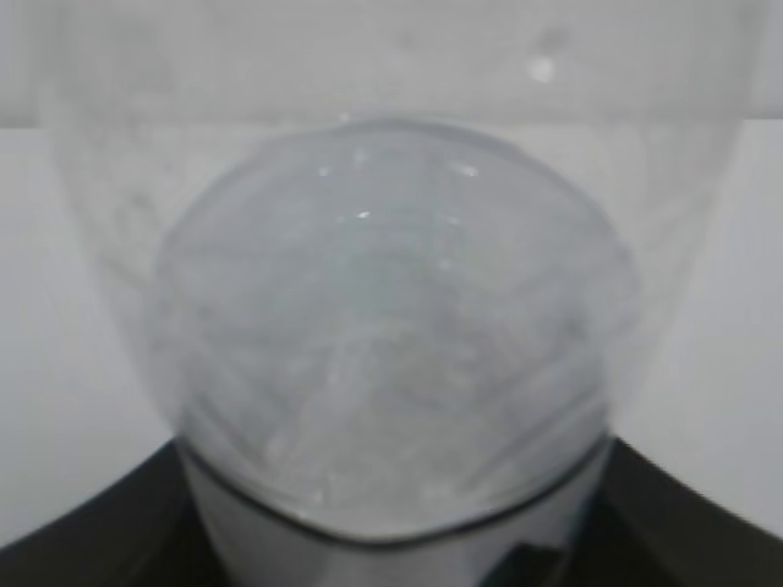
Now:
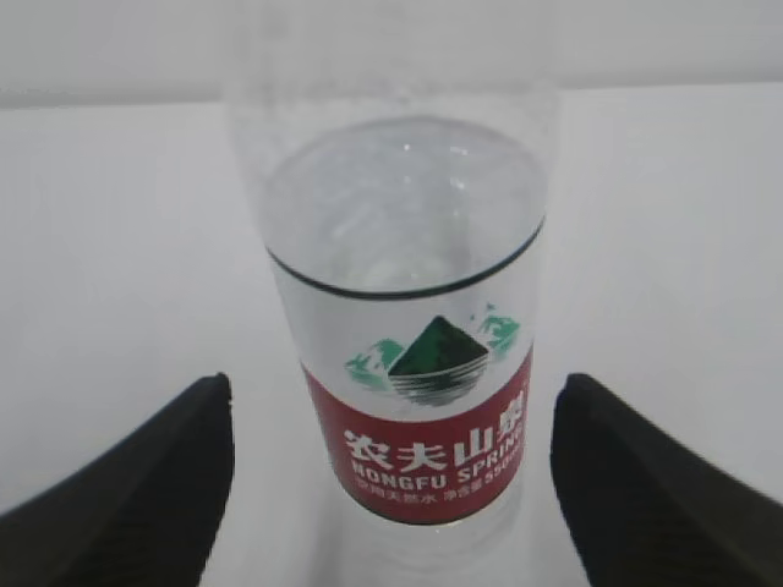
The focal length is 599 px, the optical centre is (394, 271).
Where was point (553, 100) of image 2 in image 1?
[519, 136]
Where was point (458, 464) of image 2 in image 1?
out of view
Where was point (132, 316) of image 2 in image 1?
[19, 397]
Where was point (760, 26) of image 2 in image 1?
[739, 61]
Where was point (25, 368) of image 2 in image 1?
out of view
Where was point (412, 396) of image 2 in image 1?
out of view
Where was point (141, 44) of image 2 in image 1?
[60, 63]
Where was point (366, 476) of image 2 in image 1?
out of view
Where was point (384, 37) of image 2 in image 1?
[335, 62]
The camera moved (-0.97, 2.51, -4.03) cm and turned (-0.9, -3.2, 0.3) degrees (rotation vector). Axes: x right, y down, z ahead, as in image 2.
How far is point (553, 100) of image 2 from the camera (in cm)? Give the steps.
In image 1: (519, 136)
Lens distortion: small
Corrected for the turn = (519, 136) rotated by (0.9, 3.2, -0.3) degrees = (554, 123)
Shift in y = 123 - 100 = 23 px
Pixels from centre = 123 - 271 = -148 px
Depth = (focal length * move down - pixels from centre * move ahead) / shift = (599 * 2.51 - (-148) * (-4.03)) / 23 = (1503.49 - 596.44) / 23 = 907.05 / 23 = 39.4 cm
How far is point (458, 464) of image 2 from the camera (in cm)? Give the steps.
In image 1: out of view, so can't triangulate
Depth by eye ≈ 14.8 cm
